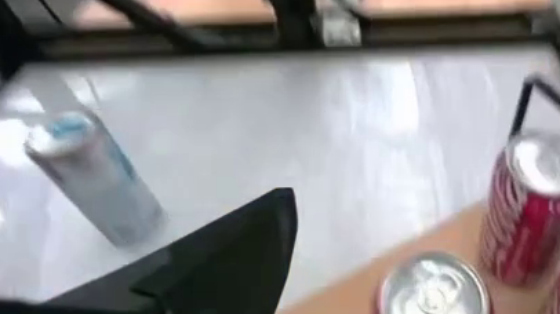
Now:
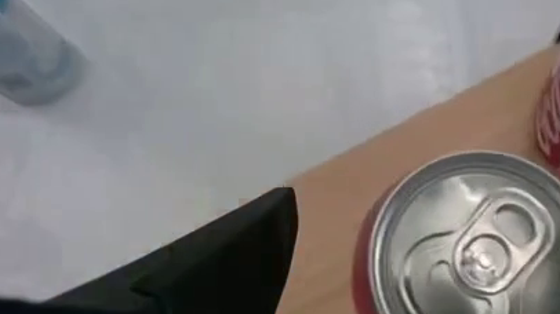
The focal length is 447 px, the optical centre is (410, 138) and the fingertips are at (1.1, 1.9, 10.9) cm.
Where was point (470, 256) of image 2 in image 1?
[426, 297]
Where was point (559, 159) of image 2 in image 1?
[495, 269]
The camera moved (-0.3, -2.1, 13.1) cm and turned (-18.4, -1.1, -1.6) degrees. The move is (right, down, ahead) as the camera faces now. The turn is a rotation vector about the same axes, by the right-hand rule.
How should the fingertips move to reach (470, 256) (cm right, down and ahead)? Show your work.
Match in image 1: (426, 297)
Lens distortion: small
With the camera's turn undone = (426, 297) rotated by (18.4, 1.1, 1.6) degrees = (431, 148)
Disparity in y = 148 - 256 = -108 px
Pixels from centre = 148 - 138 = 10 px
Depth = (focal length * move down - pixels from centre * move ahead) / disparity = (447 * (-2.1) - 10 * 13.1) / (-108) = (-938.7 - 131) / (-108) = -1069.7 / (-108) = 9.9 cm
Right of the camera = (x - centre x) * depth / focal length = (470 - 410) * 9.9 / 447 = 1.3 cm
Down from the camera = (y - centre y) * depth / focal length = (256 - 138) * 9.9 / 447 = 2.6 cm
Offset = (right, down, depth) - fingertips = (1.3, 2.6, 9.9) - (1.1, 1.9, 10.9) = (0.2, 0.7, -1.0) cm
Between the fingers? yes
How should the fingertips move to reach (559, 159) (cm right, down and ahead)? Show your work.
Match in image 1: (495, 269)
Lens distortion: small
With the camera's turn undone = (495, 269) rotated by (18.4, 1.1, 1.6) degrees = (499, 124)
Disparity in x = 499 - 559 = -60 px
Pixels from centre = 499 - 410 = 89 px
Depth = (focal length * move right - pixels from centre * move ahead) / disparity = (447 * (-0.3) - 89 * 13.1) / (-60) = (-134.1 - 1165.9) / (-60) = -1300 / (-60) = 21.7 cm
Right of the camera = (x - centre x) * depth / focal length = (559 - 410) * 21.7 / 447 = 7.2 cm
Down from the camera = (y - centre y) * depth / focal length = (159 - 138) * 21.7 / 447 = 1.0 cm
Offset = (right, down, depth) - fingertips = (7.2, 1.0, 21.7) - (1.1, 1.9, 10.9) = (6.1, -0.9, 10.8) cm
Between the fingers? no
